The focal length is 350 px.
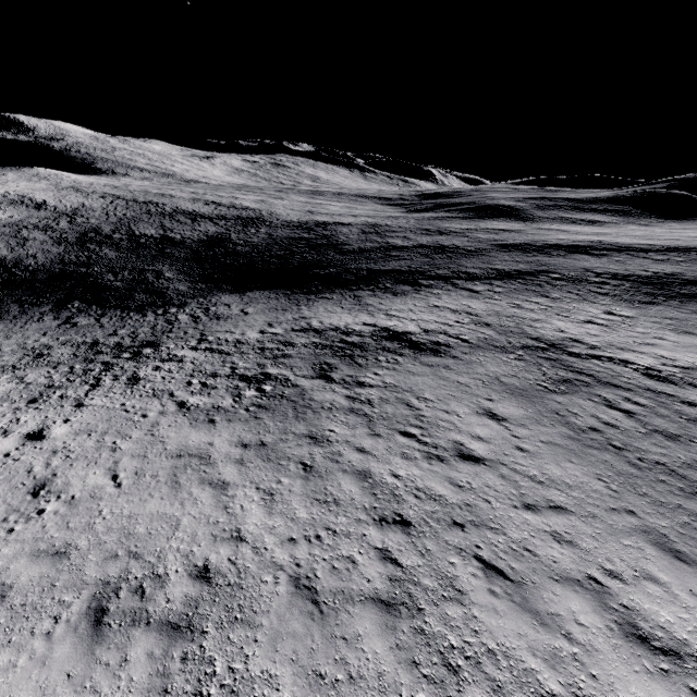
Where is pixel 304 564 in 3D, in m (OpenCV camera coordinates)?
(-1.00, 4.88, 7.86)

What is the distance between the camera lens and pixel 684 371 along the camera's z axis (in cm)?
1638

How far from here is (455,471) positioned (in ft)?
35.2

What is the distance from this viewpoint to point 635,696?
18.0 ft

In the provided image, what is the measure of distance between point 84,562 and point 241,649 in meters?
4.64

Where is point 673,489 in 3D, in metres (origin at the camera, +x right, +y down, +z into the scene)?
(8.99, 3.90, 9.63)

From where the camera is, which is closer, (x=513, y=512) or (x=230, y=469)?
(x=513, y=512)

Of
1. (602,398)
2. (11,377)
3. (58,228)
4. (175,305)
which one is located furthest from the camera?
(58,228)

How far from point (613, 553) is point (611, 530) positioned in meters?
0.74

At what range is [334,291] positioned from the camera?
3775 centimetres

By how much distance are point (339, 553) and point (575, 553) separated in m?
5.36

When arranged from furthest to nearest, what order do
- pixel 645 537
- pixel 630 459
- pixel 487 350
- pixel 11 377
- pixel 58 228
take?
pixel 58 228, pixel 11 377, pixel 487 350, pixel 630 459, pixel 645 537

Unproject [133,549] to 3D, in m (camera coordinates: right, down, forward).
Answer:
(-5.21, 4.87, 8.45)

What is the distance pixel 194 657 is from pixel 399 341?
18349 mm

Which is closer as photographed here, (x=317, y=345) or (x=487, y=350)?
(x=487, y=350)

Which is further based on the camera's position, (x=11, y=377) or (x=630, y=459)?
(x=11, y=377)

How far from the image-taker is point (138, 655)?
6223 millimetres

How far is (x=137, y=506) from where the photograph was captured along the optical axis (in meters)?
9.87

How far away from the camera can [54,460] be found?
1244 cm

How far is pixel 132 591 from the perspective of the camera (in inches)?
291

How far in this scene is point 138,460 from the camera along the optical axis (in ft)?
39.8

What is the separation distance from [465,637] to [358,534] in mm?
3028

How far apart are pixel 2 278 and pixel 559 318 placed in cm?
6524
